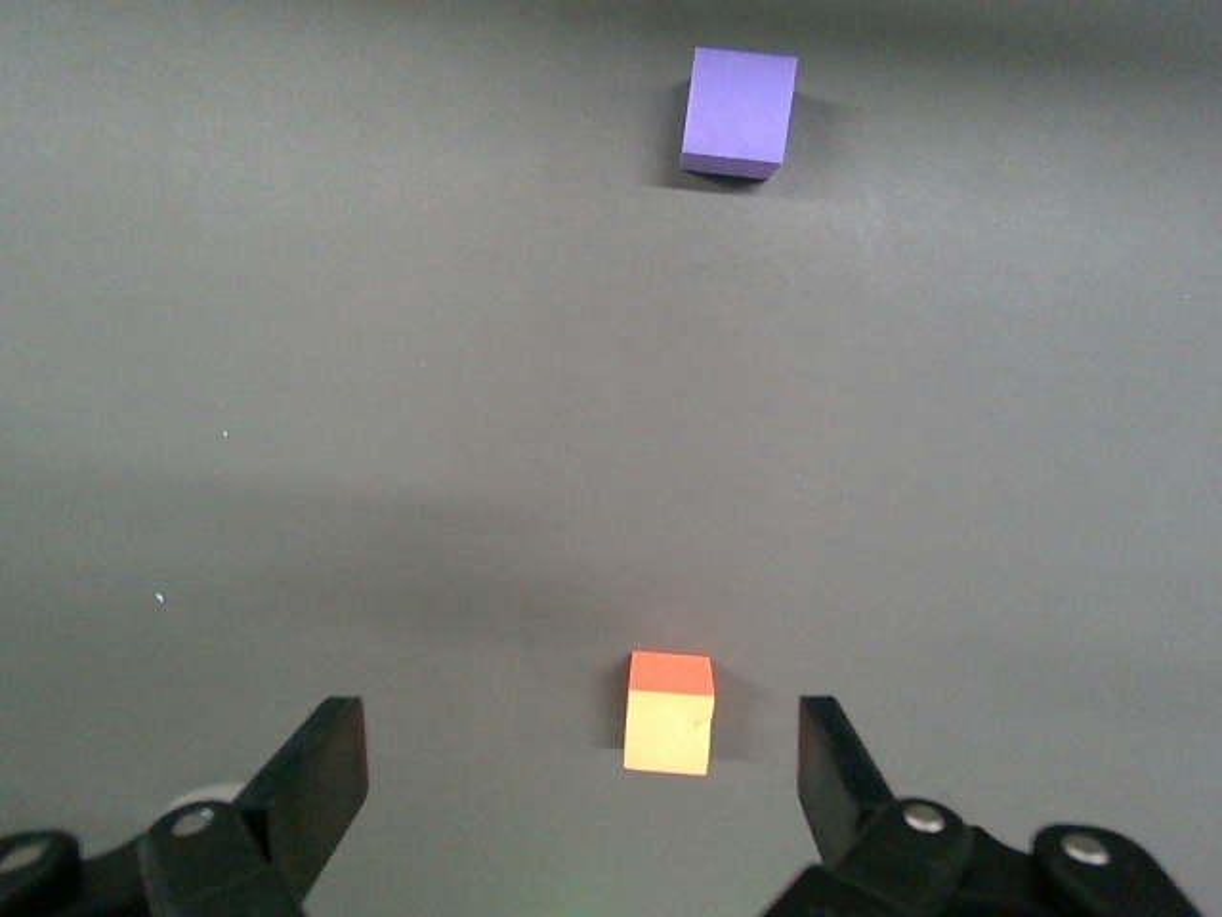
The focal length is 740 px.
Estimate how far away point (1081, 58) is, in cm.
46.9
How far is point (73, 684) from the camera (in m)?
0.613
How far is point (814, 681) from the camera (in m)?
0.570
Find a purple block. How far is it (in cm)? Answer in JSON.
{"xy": [739, 100], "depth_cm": 43.3}
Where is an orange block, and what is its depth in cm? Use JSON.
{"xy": [669, 730], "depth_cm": 51.8}
